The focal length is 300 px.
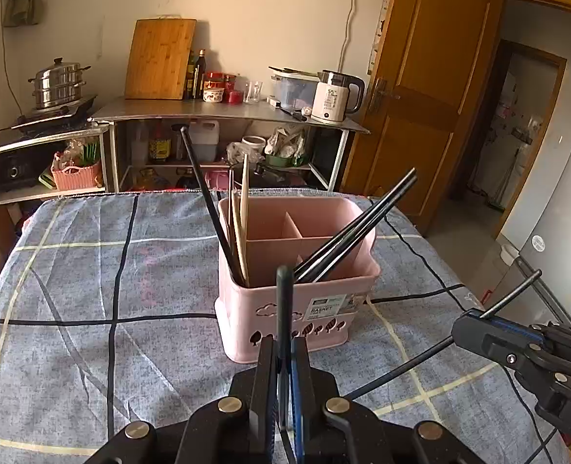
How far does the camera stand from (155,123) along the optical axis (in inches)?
52.33

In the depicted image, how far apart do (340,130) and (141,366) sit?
1.307 meters

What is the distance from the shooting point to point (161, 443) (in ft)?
0.195

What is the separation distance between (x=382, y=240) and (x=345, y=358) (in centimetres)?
28.4

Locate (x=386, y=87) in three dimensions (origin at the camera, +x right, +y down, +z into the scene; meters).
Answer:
(0.493, -0.732, 1.305)

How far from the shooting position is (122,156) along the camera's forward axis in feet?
3.957

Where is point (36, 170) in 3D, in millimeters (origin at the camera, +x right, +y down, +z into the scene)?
(-1141, -328, 1008)

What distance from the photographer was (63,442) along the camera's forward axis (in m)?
0.163

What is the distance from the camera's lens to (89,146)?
103.4 cm

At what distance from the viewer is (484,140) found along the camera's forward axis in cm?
268.2

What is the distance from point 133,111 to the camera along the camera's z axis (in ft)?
3.463

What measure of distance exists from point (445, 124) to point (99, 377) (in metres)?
1.878

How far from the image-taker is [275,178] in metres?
1.436

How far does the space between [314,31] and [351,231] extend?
1591 mm

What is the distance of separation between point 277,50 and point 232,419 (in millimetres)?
1684

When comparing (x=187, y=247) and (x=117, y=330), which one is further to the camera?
(x=187, y=247)

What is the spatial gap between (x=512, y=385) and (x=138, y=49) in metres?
1.766

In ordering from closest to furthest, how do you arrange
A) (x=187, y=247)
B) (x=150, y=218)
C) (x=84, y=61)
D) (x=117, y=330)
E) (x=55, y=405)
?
(x=55, y=405) → (x=117, y=330) → (x=187, y=247) → (x=150, y=218) → (x=84, y=61)

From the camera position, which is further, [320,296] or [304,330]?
[304,330]

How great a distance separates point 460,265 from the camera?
6.254 feet

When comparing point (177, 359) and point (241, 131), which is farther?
point (241, 131)

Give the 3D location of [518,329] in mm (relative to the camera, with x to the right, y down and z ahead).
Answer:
(125, 47, 118)

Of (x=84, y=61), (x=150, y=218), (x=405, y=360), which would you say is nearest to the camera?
(x=405, y=360)
